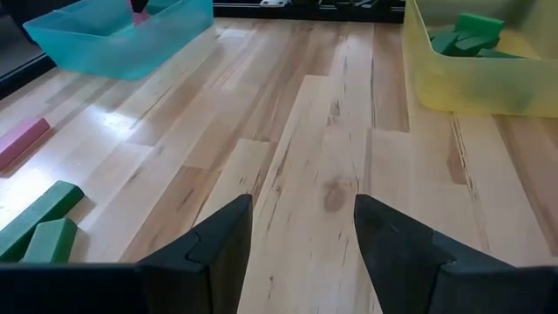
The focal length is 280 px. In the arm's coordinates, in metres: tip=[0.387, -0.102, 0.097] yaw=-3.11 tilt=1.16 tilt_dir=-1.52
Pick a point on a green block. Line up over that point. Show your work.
Green block: at (51, 243)
Going straight down, the gripper lands at: (305, 308)
Offset right in the picture ≈ -0.189 m
Offset up in the picture ≈ 0.043 m
Picture right, in the arm's axes = (cos(yaw), sin(yaw)) = (cos(-3.11), sin(-3.11)) = (-1.000, -0.032)
Picture up, in the arm's axes = (-sin(yaw), cos(yaw)) = (0.032, -1.000)
Move = offset right × picture right + offset up × picture up = -0.189 × (-1.000, -0.032) + 0.043 × (0.032, -1.000) = (0.190, -0.037) m
Goal = tip + move = (0.387, -0.102) + (0.190, -0.037) = (0.577, -0.139) m
Length of the move = √(0.190² + (-0.037)²) = 0.194 m
Lined up already (within 0.02 m)? 0.194 ≥ 0.02, so no
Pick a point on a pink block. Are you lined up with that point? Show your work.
Pink block: at (31, 127)
Going straight down, the gripper lands at: (305, 308)
Offset right in the picture ≈ -0.300 m
Offset up in the picture ≈ 0.191 m
Picture right, in the arm's axes = (cos(yaw), sin(yaw)) = (cos(-3.11), sin(-3.11)) = (-1.000, -0.032)
Picture up, in the arm's axes = (-sin(yaw), cos(yaw)) = (0.032, -1.000)
Move = offset right × picture right + offset up × picture up = -0.300 × (-1.000, -0.032) + 0.191 × (0.032, -1.000) = (0.306, -0.181) m
Goal = tip + move = (0.387, -0.102) + (0.306, -0.181) = (0.693, -0.283) m
Length of the move = √(0.306² + (-0.181)²) = 0.356 m
Lined up (within 0.02 m)? 0.356 ≥ 0.02, so no
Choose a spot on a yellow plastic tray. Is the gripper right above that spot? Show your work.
Yellow plastic tray: at (473, 85)
Going straight down, the gripper lands at: (305, 308)
Offset right in the picture ≈ 0.190 m
Offset up in the picture ≈ 0.202 m
Picture right, in the arm's axes = (cos(yaw), sin(yaw)) = (cos(-3.11), sin(-3.11)) = (-1.000, -0.032)
Picture up, in the arm's axes = (-sin(yaw), cos(yaw)) = (0.032, -1.000)
Move = offset right × picture right + offset up × picture up = 0.190 × (-1.000, -0.032) + 0.202 × (0.032, -1.000) = (-0.184, -0.208) m
Goal = tip + move = (0.387, -0.102) + (-0.184, -0.208) = (0.203, -0.310) m
Length of the move = √((-0.184)² + (-0.208)²) = 0.278 m
Lined up (within 0.02 m)? 0.278 ≥ 0.02, so no
